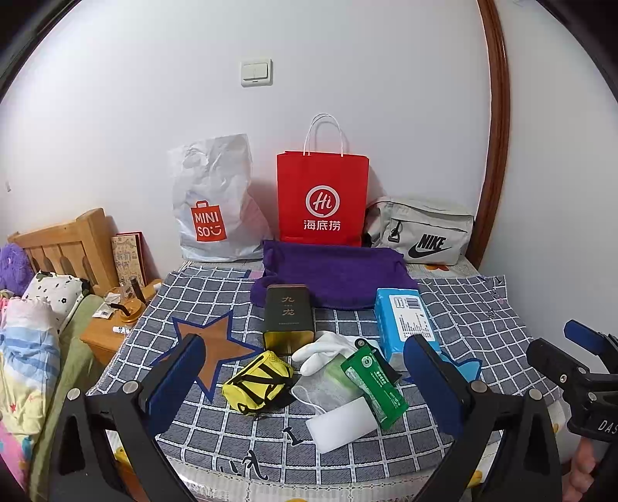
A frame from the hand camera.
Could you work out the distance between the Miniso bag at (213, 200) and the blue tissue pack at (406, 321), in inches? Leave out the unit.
18.3
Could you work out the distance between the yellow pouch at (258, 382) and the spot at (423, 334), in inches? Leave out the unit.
10.5
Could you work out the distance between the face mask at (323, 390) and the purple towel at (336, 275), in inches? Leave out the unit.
12.4
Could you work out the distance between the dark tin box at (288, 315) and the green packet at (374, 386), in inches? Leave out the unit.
6.8
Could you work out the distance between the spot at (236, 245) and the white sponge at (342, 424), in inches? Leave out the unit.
18.4
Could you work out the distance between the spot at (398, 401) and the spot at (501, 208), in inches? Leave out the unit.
29.7
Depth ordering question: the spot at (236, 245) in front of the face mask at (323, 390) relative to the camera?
no
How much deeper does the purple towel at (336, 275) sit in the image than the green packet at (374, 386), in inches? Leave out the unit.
11.0
